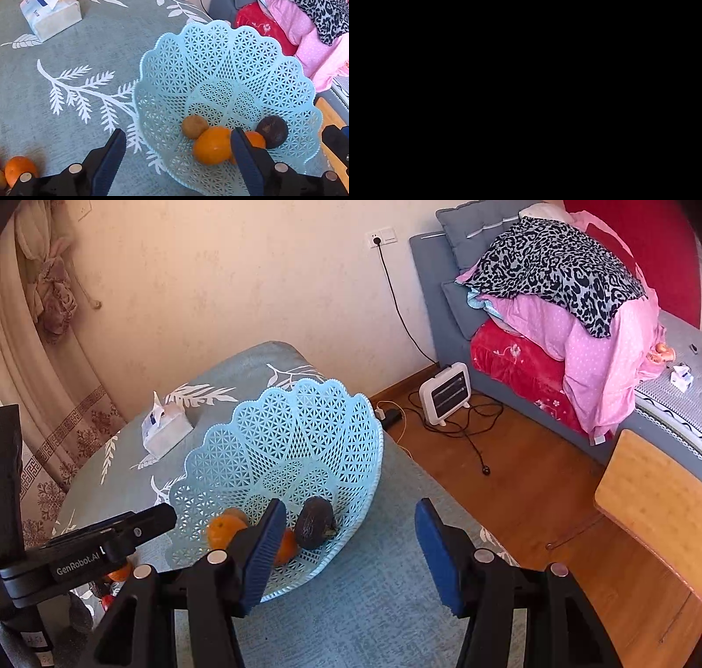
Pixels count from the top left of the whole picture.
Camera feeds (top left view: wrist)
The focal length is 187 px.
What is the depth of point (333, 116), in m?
0.81
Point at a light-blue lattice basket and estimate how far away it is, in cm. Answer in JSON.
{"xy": [226, 52], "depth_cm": 25.2}
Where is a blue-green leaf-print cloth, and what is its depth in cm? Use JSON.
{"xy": [29, 94], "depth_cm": 19.2}
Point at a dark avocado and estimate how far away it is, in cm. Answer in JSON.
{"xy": [272, 131], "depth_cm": 18.0}
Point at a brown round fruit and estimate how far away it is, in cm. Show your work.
Position in the image: (194, 126)
Endpoints: (184, 134), (203, 117)
Apparent size = sqrt((203 - 184)^2 + (134 - 117)^2) = 25 px
Actual size: about 2.7 cm
Depth = focal length * actual size / apparent size = 187 * 2.7 / 25 = 20.2 cm
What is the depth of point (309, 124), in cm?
17.6
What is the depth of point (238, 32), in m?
0.24
